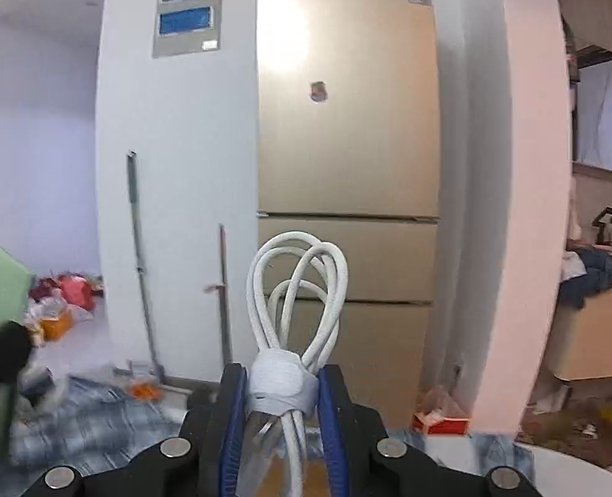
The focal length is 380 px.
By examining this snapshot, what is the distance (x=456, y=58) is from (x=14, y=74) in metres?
3.050

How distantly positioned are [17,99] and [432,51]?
296.2 centimetres

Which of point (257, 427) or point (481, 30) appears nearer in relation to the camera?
point (257, 427)

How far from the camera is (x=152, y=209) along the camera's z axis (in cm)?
166.1

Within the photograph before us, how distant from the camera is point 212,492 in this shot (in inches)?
2.51

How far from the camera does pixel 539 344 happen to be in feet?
3.798

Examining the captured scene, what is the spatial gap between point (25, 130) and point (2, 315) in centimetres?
325.1

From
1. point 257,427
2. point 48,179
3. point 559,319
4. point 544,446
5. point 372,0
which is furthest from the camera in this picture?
point 48,179

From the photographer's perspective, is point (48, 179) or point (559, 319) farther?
point (48, 179)

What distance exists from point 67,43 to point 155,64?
2072mm

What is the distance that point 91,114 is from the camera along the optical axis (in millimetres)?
3071

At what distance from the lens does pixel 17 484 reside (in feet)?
0.927

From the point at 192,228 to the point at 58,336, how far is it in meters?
1.507

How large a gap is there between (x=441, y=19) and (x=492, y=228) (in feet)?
3.133

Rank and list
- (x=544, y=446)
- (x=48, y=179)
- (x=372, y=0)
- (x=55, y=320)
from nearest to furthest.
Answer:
1. (x=372, y=0)
2. (x=544, y=446)
3. (x=55, y=320)
4. (x=48, y=179)

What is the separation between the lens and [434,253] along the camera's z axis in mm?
1066

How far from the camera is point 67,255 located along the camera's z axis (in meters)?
2.953

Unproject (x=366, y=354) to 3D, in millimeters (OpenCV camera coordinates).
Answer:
(188, 322, 1138)

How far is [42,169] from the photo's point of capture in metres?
2.588

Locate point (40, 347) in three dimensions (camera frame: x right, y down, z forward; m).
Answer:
(-1.767, 0.636, 2.045)

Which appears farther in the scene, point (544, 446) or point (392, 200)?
point (544, 446)

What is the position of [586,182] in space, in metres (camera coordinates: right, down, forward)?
(1.295, -0.329, 1.402)

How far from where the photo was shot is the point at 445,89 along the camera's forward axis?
146.9 cm
